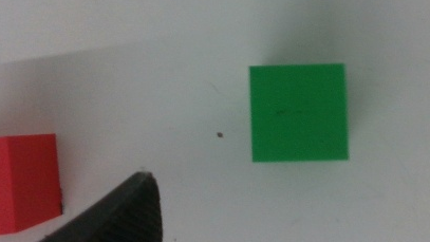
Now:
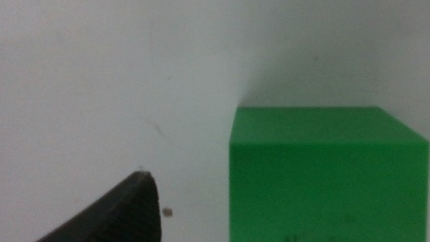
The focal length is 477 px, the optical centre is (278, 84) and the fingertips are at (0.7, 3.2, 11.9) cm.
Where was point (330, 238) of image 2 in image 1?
[298, 111]
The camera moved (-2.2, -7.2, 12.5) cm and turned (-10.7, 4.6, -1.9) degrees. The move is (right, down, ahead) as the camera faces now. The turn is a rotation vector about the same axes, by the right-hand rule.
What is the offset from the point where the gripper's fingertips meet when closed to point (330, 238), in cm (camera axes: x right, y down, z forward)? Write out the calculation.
In image 1: (298, 111)
Lens distortion: small
With the camera's turn undone = (298, 111) rotated by (10.7, -4.6, 1.9) degrees = (260, 22)
Shift in y = 22 − 238 = -216 px
Pixels from centre = 22 − 84 = -62 px
Depth = (focal length × move down − pixels from centre × move ahead) ÷ shift = (477 × (-7.2) − (-62) × 12.5) ÷ (-216) = (-3434.4 − (-775)) ÷ (-216) = -2659.4 ÷ (-216) = 12.3 cm
Right of the camera = (x − centre x) × depth ÷ focal length = (330 − 278) × 12.3 ÷ 477 = 1.3 cm
Down from the camera = (y − centre y) × depth ÷ focal length = (238 − 84) × 12.3 ÷ 477 = 4.0 cm
From the fingertips = (right, down, depth) − fingertips = (1.3, 4.0, 12.3) − (0.7, 3.2, 11.9) = (0.6, 0.8, 0.4) cm
Between the fingers? yes
